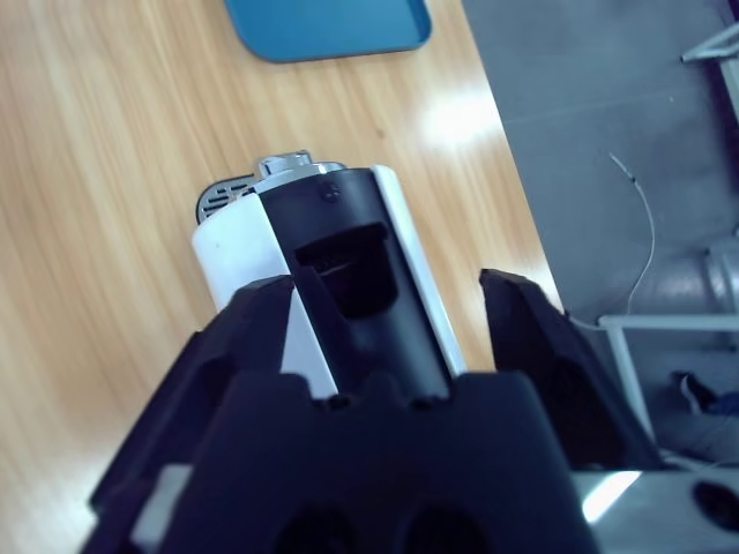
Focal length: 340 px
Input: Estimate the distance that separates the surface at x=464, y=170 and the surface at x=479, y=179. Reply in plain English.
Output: About 2.6 centimetres apart.
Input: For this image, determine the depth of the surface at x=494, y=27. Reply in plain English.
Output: 154.3 centimetres or so.
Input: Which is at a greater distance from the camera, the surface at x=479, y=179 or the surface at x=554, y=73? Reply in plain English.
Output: The surface at x=554, y=73 is deeper.
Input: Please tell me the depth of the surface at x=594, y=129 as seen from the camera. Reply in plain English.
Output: I'd estimate 177.7 centimetres.
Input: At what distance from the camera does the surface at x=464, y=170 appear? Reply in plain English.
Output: Roughly 43.8 centimetres from the viewpoint.
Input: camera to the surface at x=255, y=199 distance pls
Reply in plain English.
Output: It's roughly 12.7 centimetres from the lens.
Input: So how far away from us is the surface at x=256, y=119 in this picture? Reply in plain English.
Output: Maybe 33.6 centimetres.
